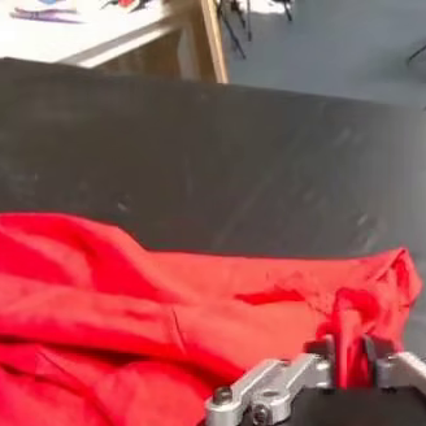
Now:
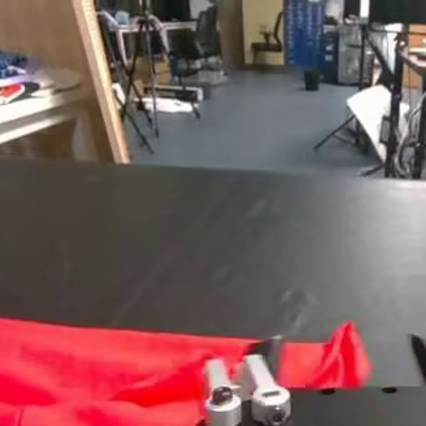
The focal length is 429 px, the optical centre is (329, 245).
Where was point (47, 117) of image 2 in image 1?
[158, 28]
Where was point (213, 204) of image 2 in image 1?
[305, 131]
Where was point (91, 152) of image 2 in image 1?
[194, 63]
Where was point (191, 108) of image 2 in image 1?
[284, 9]
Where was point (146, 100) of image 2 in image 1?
[240, 1]
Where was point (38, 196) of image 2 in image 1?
[161, 114]
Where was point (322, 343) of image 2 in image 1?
[386, 263]
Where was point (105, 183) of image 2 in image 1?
[214, 104]
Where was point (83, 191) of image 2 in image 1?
[196, 111]
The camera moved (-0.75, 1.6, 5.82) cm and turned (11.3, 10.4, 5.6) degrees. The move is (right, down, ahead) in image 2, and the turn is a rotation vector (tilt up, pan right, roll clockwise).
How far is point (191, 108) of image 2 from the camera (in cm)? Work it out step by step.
Same point in image 1: (284, 9)
Lens distortion: small
Corrected for the turn = (284, 9) rotated by (-11.3, -10.4, -5.6) degrees = (192, 112)
Parallax in y = 112 − 108 = 4 px, too small to triangulate
Estimated depth ≈ 428.6 cm
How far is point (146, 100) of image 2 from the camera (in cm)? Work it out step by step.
Same point in image 1: (240, 1)
Lens distortion: small
Corrected for the turn = (240, 1) rotated by (-11.3, -10.4, -5.6) degrees = (147, 105)
Parallax in y = 105 − 100 = 5 px, too small to triangulate
Estimated depth ≈ 423.7 cm
